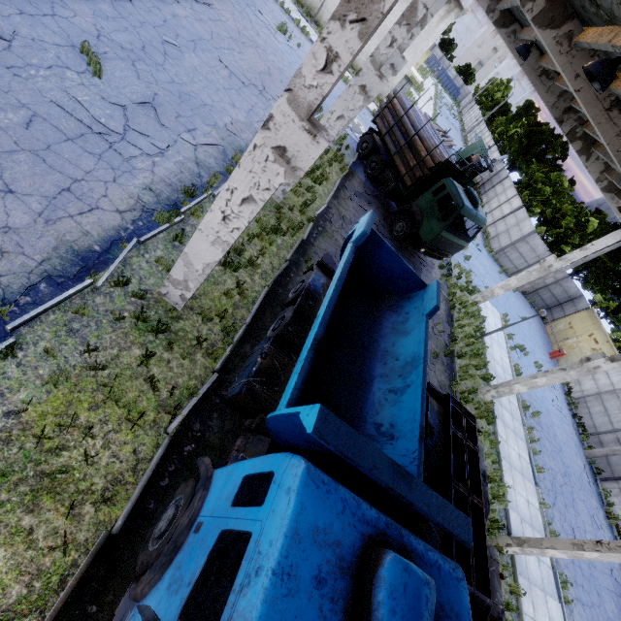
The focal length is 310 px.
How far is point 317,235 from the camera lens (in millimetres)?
11852

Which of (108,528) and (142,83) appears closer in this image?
(108,528)

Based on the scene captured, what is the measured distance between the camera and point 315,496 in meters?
2.90

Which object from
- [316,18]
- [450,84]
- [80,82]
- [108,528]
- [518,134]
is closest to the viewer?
[108,528]

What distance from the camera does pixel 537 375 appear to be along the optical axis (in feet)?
42.4

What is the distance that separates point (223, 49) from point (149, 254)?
481 inches

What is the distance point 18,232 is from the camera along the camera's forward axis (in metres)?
5.62

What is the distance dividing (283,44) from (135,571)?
80.8 ft

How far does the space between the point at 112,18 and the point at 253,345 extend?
1145 cm

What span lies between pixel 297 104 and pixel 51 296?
5290 millimetres

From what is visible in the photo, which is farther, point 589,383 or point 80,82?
point 589,383

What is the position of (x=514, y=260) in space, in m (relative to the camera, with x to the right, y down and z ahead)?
(19.10, -4.67, 29.03)

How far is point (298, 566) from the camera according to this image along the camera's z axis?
2512mm

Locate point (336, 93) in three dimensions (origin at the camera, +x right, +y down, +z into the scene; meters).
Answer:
(1.74, -14.71, 21.06)

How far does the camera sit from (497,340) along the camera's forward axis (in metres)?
19.6

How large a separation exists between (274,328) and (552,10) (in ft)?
29.5

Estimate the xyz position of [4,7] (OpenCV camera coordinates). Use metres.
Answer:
(-7.43, -7.36, 7.54)

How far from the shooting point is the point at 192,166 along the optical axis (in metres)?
9.21

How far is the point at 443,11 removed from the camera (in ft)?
75.8

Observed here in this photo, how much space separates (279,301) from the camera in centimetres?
902

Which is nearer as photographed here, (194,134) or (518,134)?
(194,134)

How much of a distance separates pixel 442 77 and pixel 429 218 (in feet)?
289

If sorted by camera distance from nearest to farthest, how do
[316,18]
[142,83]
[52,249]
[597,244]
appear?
[52,249] → [142,83] → [597,244] → [316,18]
